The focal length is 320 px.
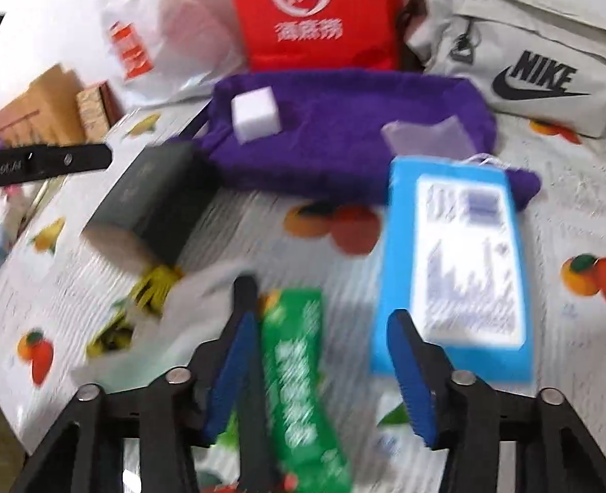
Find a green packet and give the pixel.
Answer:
[298, 394]

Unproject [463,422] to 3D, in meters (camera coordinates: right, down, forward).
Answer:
(0.037, 0.042, 0.059)

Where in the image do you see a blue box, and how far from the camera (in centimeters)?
[454, 266], 16.1 centimeters

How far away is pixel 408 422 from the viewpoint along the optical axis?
0.546ft

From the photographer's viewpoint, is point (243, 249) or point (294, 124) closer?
point (243, 249)

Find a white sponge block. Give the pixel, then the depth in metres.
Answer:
[255, 114], 0.340 metres

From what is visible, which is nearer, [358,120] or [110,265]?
[110,265]

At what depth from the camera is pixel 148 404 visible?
6.4 centimetres

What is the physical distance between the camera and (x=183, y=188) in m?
0.27

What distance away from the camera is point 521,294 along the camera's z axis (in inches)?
5.62

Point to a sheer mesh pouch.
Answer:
[429,140]

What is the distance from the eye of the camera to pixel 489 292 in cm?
14.8

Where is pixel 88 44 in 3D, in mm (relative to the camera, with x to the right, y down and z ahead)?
(-612, -548, 595)

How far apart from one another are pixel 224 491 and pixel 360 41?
491mm

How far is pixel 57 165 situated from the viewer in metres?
0.13

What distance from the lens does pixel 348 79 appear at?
14.90 inches

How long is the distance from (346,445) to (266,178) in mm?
227

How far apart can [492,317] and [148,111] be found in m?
0.59

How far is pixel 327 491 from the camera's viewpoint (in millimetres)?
126

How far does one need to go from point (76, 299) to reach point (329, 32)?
17.59 inches

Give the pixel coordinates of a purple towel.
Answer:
[339,127]

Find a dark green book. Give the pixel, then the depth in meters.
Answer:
(149, 199), 0.237 meters

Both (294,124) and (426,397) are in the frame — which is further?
(294,124)
